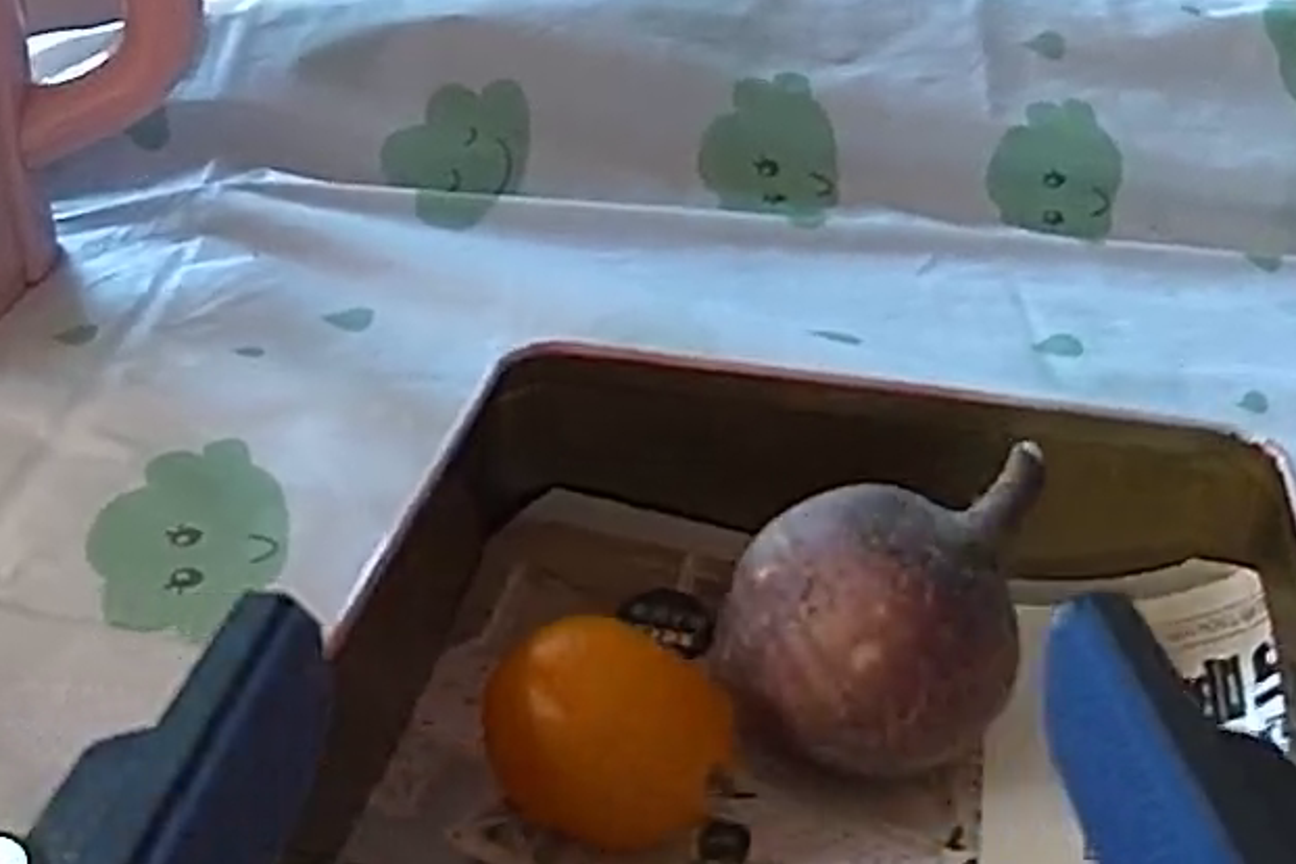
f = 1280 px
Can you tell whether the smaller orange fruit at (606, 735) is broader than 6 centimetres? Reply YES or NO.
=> NO
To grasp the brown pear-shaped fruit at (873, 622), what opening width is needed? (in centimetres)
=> 4.5 centimetres
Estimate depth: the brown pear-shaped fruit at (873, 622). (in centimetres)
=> 18.2 centimetres
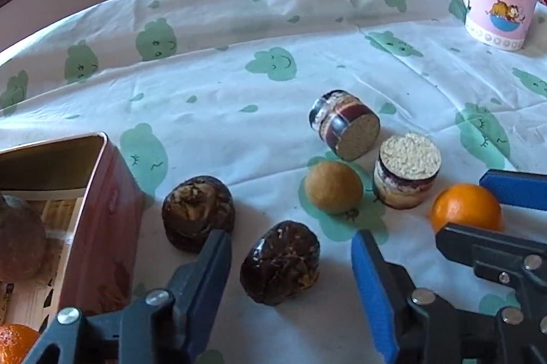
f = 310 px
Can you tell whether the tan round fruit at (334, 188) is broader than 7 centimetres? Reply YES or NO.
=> NO
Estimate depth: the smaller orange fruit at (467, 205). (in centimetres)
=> 12.4 centimetres
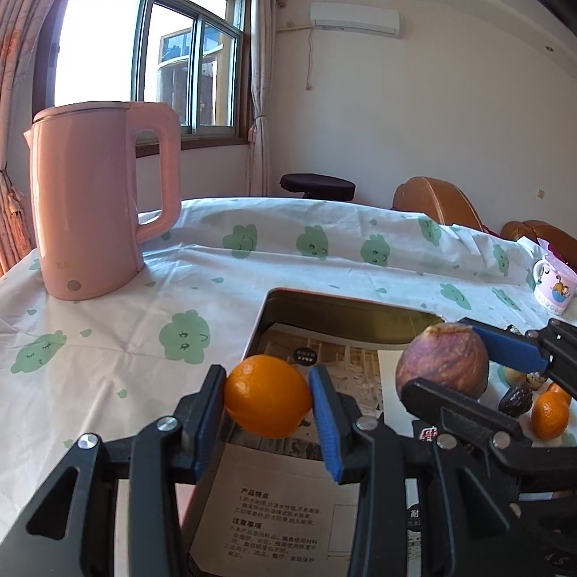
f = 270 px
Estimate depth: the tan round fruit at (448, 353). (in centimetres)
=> 9.2 centimetres
